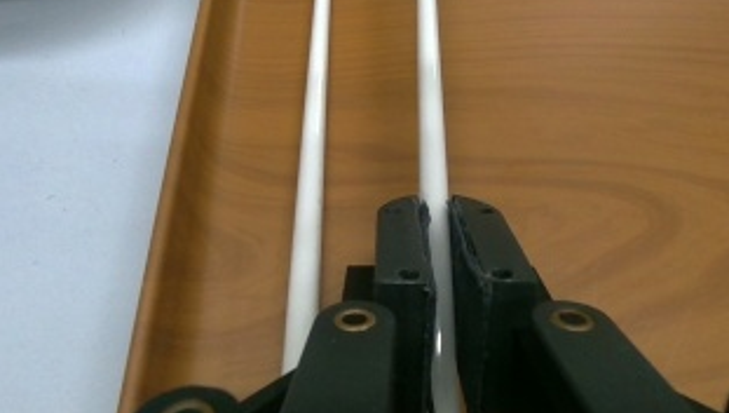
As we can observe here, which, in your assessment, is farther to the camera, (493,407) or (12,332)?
(12,332)

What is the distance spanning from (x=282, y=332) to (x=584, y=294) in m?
0.068

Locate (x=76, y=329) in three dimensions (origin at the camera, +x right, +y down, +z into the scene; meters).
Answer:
(-0.060, 0.026, 0.106)

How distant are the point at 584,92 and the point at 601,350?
10.3 cm

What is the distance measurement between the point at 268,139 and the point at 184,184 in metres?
0.025

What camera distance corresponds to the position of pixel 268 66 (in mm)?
143

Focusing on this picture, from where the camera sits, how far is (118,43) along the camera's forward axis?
0.149m

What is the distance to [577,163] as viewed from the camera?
0.132 metres

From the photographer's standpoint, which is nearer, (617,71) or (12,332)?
(12,332)

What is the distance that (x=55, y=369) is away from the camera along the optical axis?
4.02 inches

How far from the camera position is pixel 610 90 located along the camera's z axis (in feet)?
0.480

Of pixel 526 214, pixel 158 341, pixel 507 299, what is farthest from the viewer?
pixel 526 214

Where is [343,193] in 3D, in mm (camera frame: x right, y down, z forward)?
(-5, -3, 123)

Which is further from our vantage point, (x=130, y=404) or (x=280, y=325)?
(x=280, y=325)

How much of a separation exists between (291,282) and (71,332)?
0.155 ft

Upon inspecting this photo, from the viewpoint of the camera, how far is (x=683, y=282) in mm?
116

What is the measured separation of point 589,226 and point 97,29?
0.486 ft

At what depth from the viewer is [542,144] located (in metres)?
0.134

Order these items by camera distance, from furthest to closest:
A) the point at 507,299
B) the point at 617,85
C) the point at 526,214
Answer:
the point at 617,85, the point at 526,214, the point at 507,299

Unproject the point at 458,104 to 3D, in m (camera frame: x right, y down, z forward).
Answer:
(0.026, -0.028, 0.140)

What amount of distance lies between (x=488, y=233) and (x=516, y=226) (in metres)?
0.039

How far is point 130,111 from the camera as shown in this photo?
5.37 inches

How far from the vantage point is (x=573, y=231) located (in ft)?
0.399
